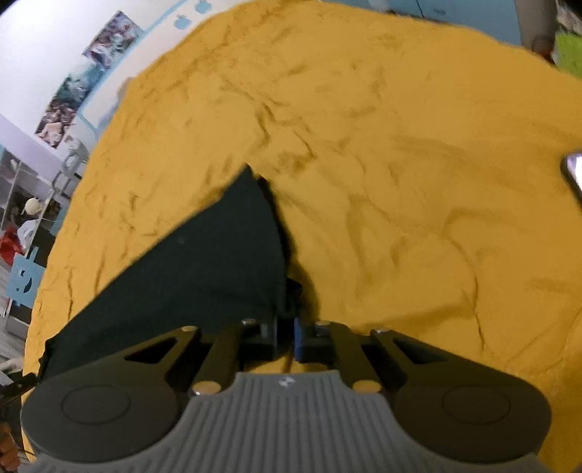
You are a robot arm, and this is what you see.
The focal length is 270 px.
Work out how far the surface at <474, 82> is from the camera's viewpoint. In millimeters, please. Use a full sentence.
In this image, the depth of the surface at <474, 82> is roughly 163 millimeters.
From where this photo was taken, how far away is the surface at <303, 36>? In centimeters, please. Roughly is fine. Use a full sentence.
The distance between the lens and the surface at <303, 36> is 50 centimeters.
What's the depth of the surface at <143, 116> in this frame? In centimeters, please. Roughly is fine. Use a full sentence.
The depth of the surface at <143, 116> is 105 centimeters.
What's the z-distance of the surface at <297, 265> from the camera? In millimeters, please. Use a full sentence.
From the viewpoint of this photo, the surface at <297, 265> is 172 millimeters away.
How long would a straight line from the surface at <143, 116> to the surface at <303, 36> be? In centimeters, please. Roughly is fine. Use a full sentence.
The real-world distance between the surface at <143, 116> and the surface at <303, 36> is approximately 92 centimeters.
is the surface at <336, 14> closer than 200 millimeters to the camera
no
